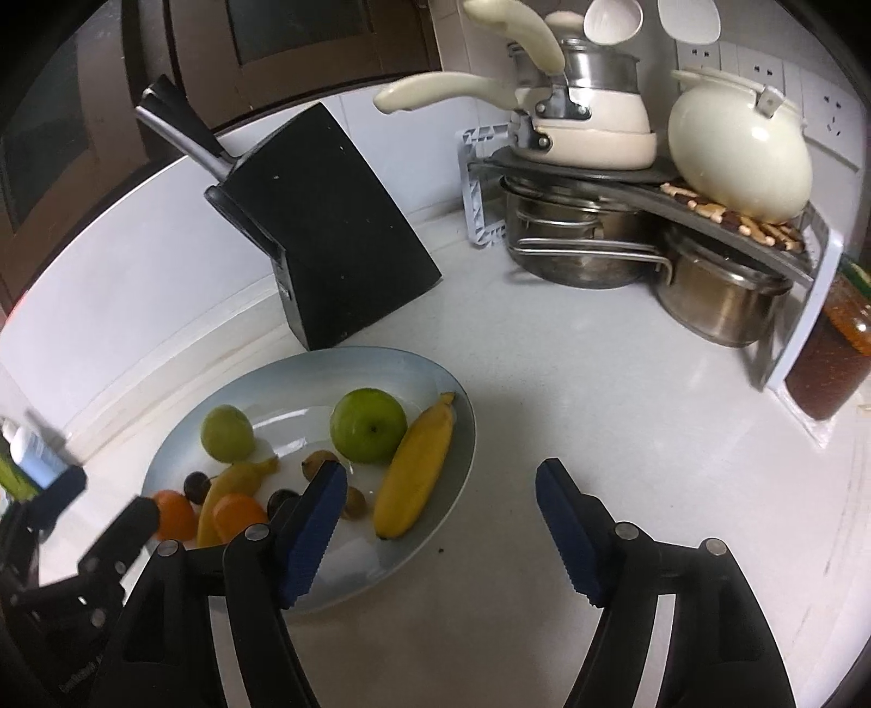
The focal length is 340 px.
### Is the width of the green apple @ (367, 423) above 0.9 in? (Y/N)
Y

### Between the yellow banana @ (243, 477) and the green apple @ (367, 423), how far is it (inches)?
4.4 in

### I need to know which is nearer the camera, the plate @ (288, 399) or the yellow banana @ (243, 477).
the yellow banana

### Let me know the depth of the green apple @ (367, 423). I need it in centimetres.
20.0 cm

